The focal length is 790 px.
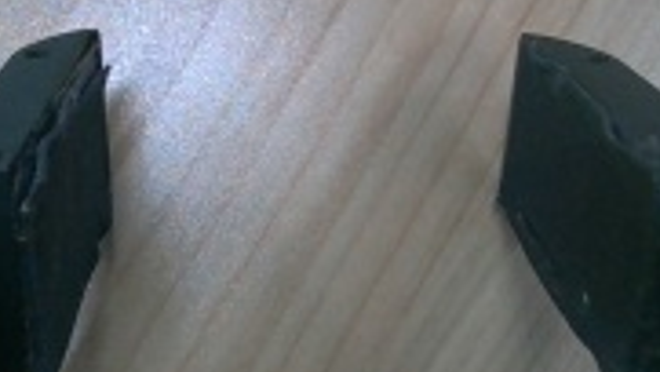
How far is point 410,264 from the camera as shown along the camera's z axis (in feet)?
0.37

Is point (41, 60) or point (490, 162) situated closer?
point (41, 60)

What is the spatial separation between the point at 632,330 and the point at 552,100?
25 mm

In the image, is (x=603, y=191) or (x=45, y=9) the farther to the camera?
(x=45, y=9)

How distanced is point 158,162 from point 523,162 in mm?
49

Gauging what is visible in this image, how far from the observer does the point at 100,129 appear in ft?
0.30

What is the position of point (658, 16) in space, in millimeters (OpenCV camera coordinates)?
(49, -26, 122)

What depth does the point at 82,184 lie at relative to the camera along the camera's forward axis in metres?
0.09

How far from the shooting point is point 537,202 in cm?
9.4

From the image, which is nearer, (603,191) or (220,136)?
(603,191)

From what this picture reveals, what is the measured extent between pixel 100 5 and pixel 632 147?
0.08m

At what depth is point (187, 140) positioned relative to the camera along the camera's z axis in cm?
11.1

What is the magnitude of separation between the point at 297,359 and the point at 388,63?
44 mm

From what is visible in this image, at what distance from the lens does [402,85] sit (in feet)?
0.38

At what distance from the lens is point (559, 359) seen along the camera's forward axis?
113mm

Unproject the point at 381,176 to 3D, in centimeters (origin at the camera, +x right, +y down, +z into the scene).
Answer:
(0.7, -0.2, 11.4)

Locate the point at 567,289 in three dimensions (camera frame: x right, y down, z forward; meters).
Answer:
(0.025, 0.011, 0.090)

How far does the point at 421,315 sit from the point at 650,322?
38 mm

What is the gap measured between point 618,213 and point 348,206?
4.2 centimetres

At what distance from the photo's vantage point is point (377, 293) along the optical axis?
0.11m

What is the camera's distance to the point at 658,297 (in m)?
0.08
